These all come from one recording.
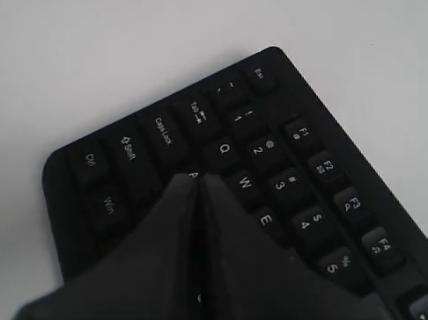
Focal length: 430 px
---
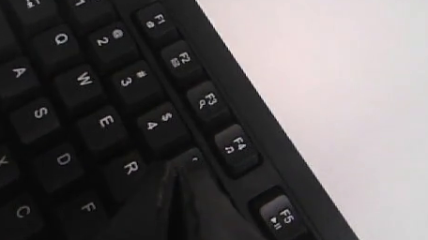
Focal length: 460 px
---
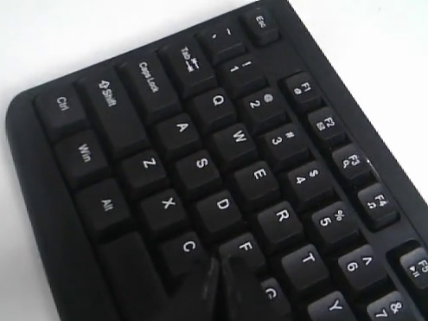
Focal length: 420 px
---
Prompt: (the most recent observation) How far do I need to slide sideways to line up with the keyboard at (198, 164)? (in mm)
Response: Left 7 millimetres.

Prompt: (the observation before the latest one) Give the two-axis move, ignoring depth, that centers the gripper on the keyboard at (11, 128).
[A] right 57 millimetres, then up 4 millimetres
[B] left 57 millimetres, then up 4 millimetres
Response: [B]

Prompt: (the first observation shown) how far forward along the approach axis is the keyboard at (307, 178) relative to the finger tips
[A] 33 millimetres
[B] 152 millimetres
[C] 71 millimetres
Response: [C]

